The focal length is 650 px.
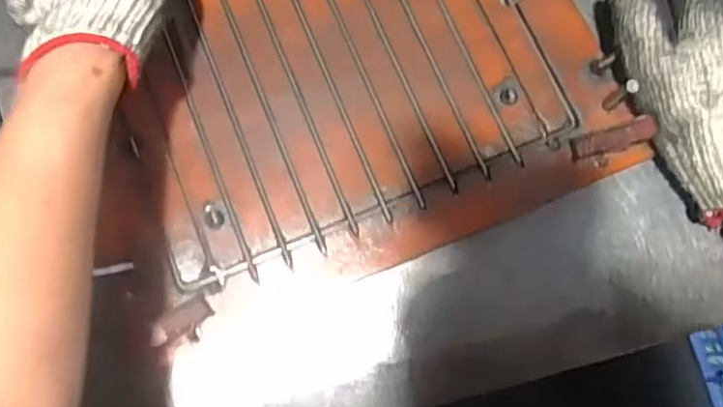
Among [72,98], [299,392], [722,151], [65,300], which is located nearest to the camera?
[65,300]

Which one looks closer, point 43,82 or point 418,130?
point 43,82

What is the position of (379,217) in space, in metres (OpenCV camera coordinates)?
(0.010, 0.007, 0.366)

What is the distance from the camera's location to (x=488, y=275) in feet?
1.24

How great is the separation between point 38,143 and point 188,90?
12.4 centimetres

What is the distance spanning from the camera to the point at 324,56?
0.38 meters

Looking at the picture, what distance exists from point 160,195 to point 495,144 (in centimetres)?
19.4

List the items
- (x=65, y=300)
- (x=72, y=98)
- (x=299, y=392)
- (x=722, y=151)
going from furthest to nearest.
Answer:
(x=299, y=392)
(x=722, y=151)
(x=72, y=98)
(x=65, y=300)

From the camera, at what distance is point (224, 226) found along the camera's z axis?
1.204 ft

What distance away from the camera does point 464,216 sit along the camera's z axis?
0.37 metres

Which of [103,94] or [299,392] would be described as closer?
[103,94]

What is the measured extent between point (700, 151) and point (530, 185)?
87 mm

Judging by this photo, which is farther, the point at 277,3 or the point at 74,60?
the point at 277,3

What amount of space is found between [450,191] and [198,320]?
0.15 meters

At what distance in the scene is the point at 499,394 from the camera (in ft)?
1.55

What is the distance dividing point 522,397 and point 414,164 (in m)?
0.20

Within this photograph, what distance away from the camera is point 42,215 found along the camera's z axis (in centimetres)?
25.2

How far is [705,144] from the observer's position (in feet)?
1.10

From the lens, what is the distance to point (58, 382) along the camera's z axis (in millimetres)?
247

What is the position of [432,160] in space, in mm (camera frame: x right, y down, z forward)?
(40, -25, 371)

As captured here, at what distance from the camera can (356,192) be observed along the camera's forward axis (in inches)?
14.53

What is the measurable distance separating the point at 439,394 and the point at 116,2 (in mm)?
266

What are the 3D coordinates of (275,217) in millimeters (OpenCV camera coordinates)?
(-48, 7, 366)
